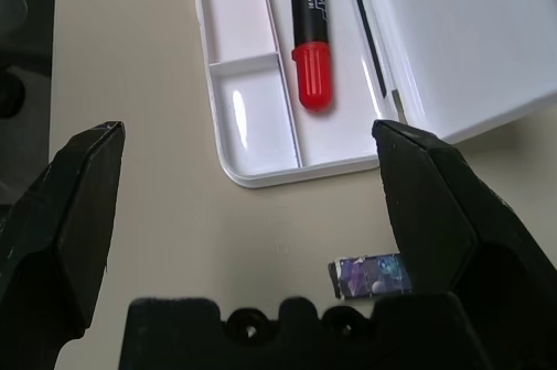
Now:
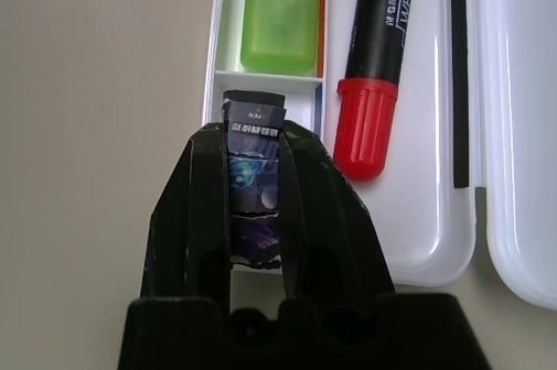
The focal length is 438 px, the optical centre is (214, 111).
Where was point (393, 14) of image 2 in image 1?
[312, 1]
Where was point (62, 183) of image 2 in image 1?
[131, 162]
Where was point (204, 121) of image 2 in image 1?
[212, 99]
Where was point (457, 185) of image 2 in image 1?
[384, 95]
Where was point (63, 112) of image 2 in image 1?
[122, 119]
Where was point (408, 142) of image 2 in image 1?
[346, 77]
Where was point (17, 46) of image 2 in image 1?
[84, 87]
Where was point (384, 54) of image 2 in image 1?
[313, 26]
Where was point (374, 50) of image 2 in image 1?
[306, 25]
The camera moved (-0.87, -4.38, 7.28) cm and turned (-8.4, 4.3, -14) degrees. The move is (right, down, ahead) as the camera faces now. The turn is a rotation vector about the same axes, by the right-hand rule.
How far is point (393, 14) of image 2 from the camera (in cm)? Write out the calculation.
Same point in image 1: (312, 1)
Lens distortion: small
Without the rotation = (312, 1) rotated by (8.4, -4.3, 14) degrees = (314, -43)
Disparity in x = 314 − 393 = -79 px
Pixels from centre = 314 − 214 = 100 px
Depth = (focal length × move right − pixels from centre × move ahead) ÷ disparity = (438 × (-0.87) − 100 × 7.28) ÷ (-79) = (-381.06 − 728) ÷ (-79) = -1109.06 ÷ (-79) = 14.0 cm
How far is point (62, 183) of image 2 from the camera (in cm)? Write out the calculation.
Same point in image 1: (131, 162)
Lens distortion: small
Without the rotation = (131, 162) rotated by (8.4, -4.3, 14) degrees = (95, 73)
Disparity in y = 73 − 183 = -110 px
Pixels from centre = 73 − 111 = -38 px
Depth = (focal length × move down − pixels from centre × move ahead) ÷ disparity = (438 × (-4.38) − (-38) × 7.28) ÷ (-110) = (-1918.44 − (-276.64)) ÷ (-110) = -1641.8 ÷ (-110) = 14.9 cm
